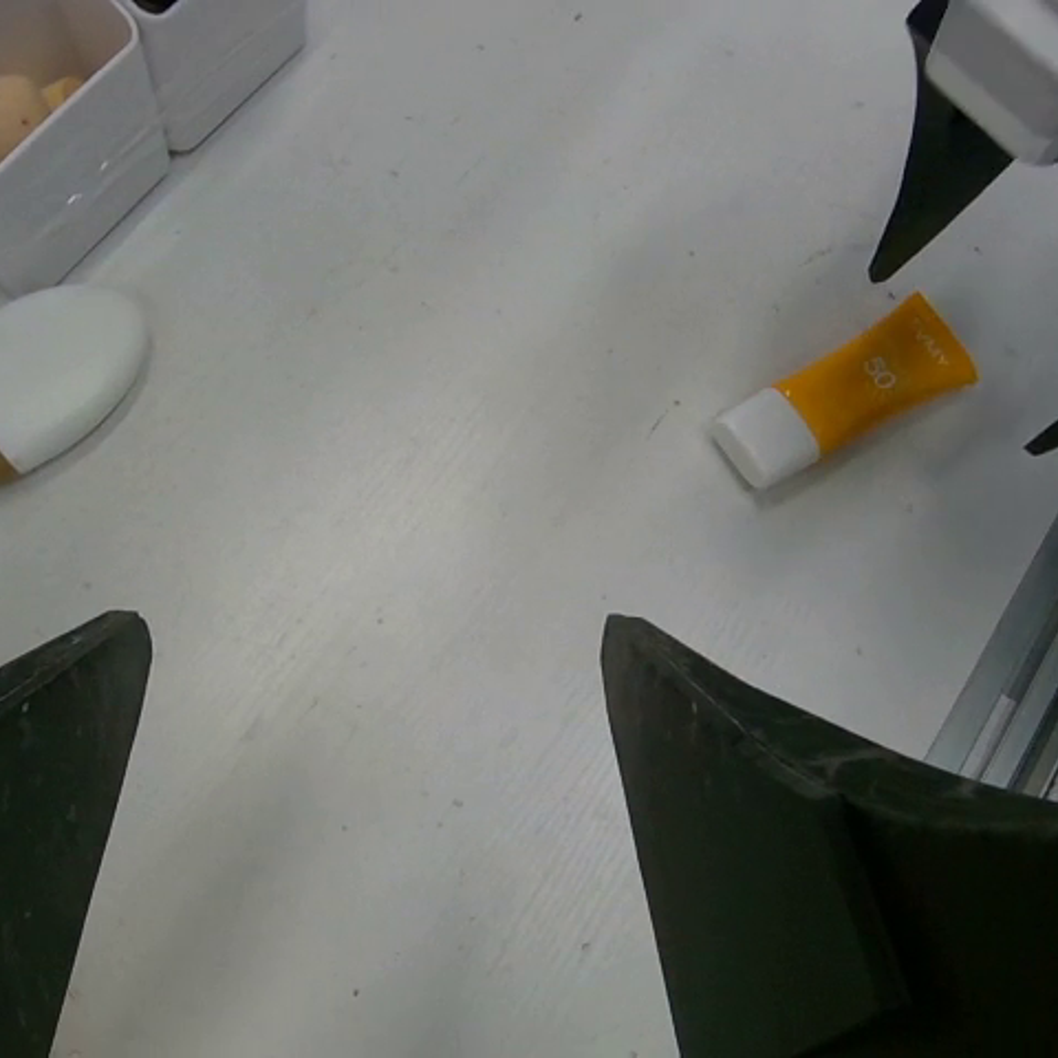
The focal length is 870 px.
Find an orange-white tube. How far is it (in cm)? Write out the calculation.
Pixel: (907, 362)
Opposite edges: (819, 361), (863, 432)
Size in pixels = √((863 − 819)² + (432 − 361)²) = 84 px
Physical size ≈ 3.4 cm
Distance from the camera = focal length × physical size ÷ size in pixels = 870 × 3.4 ÷ 84 = 35.2 cm
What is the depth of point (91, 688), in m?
0.13
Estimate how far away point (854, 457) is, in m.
0.36
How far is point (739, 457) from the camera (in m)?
0.35
